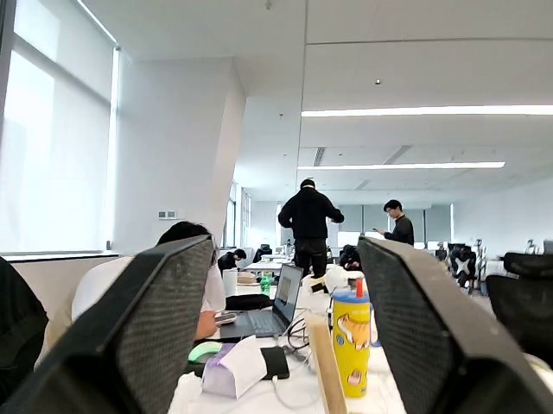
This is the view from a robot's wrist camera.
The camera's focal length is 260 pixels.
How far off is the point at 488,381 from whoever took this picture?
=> 4.7 cm
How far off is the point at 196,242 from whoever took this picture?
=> 8.5 cm
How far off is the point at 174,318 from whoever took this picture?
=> 7.0 cm
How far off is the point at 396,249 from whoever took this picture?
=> 7.4 cm
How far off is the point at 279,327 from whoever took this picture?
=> 98.5 cm
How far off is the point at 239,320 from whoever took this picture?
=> 106.1 cm
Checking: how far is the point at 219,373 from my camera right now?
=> 56.0 cm
